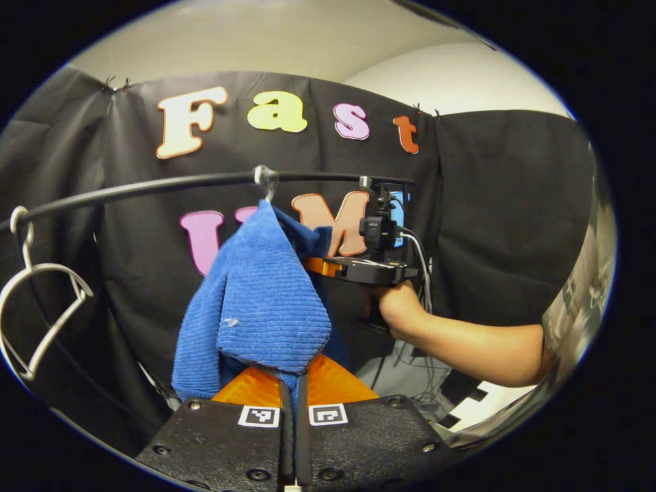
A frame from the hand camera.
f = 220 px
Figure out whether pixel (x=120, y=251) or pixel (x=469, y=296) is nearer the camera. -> Pixel (x=120, y=251)
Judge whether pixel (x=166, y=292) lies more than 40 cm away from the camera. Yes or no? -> Yes
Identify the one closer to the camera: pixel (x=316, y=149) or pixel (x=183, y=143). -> Pixel (x=183, y=143)
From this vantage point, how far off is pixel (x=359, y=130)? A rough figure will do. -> 85 cm
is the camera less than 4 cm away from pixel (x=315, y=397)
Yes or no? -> No
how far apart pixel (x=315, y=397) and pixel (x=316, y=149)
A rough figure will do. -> 84 cm
